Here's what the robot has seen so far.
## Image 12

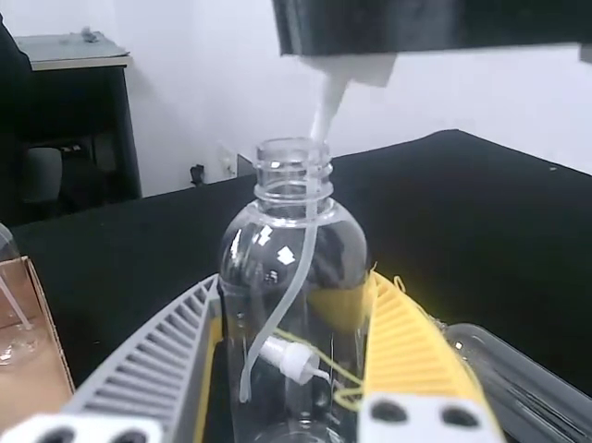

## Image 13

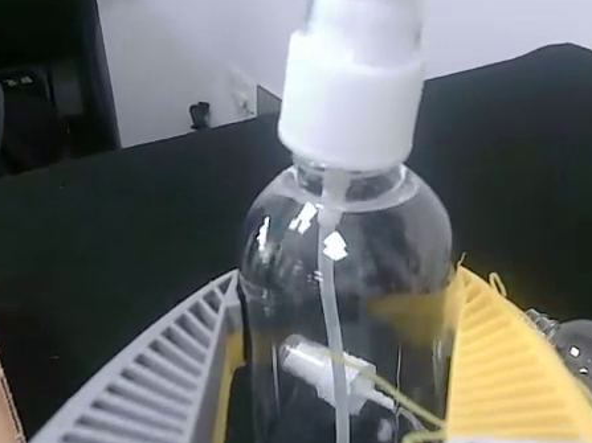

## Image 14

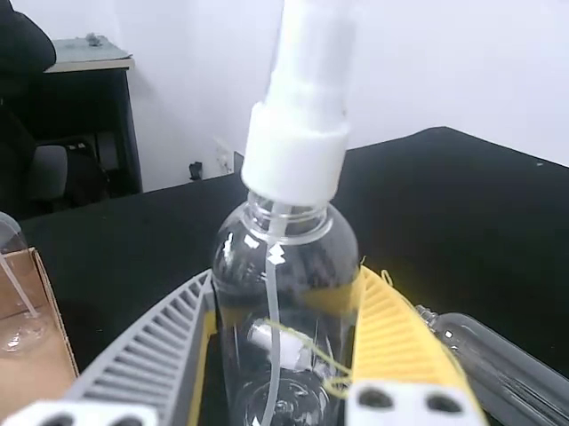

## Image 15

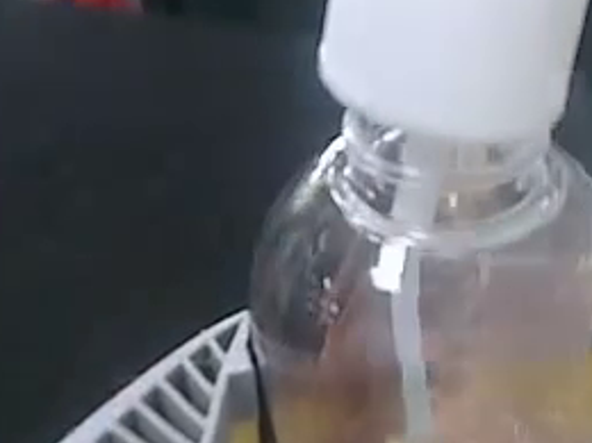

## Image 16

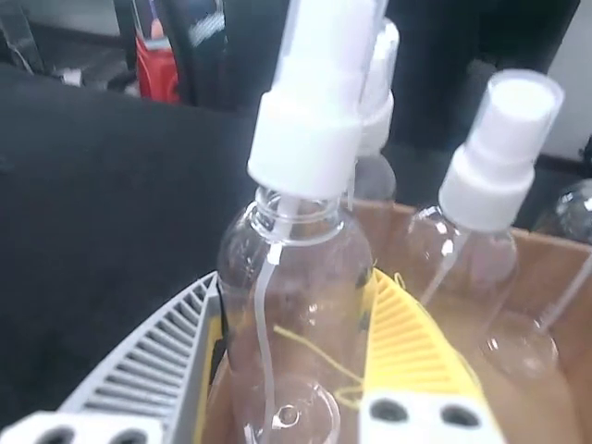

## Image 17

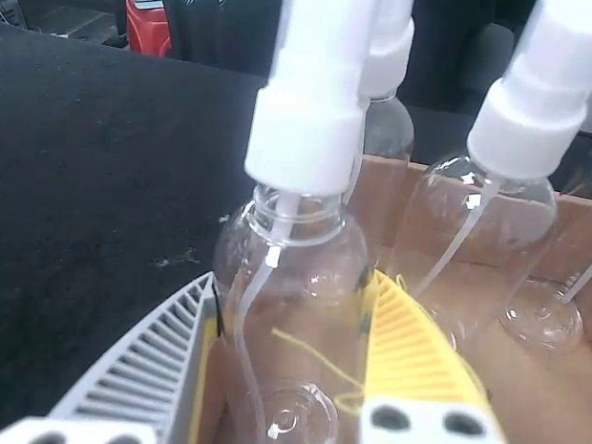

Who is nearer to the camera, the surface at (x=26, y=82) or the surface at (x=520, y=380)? The surface at (x=520, y=380)
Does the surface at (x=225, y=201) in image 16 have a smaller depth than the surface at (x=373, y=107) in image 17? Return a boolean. False
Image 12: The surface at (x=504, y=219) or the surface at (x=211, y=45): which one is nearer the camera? The surface at (x=504, y=219)
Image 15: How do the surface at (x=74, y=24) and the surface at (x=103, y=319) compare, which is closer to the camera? The surface at (x=103, y=319)
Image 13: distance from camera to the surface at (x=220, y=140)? ~0.53 m
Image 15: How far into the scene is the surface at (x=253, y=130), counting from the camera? ~0.41 m
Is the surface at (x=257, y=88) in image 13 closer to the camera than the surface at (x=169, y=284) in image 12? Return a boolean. False
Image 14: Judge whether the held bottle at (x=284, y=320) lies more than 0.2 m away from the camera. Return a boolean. False
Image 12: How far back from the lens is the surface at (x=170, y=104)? ~1.70 m
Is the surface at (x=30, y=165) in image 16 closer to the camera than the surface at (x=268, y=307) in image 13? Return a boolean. False
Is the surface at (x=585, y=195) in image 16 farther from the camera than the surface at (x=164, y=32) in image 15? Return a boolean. False
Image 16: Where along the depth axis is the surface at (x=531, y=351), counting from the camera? ~0.21 m
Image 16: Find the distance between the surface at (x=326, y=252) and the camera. ~0.10 m
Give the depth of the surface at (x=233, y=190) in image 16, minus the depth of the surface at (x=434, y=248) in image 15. 0.22 m
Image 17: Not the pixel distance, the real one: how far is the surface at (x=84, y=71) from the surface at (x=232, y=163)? ~0.17 m
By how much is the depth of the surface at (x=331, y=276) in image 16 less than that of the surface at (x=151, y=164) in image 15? 0.30 m
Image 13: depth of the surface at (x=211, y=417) ~0.10 m
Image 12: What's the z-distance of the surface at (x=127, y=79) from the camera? ~1.63 m
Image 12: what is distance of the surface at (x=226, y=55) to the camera ~1.41 m
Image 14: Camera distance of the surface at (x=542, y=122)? ~0.66 m
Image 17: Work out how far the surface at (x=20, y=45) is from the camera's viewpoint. ~0.38 m
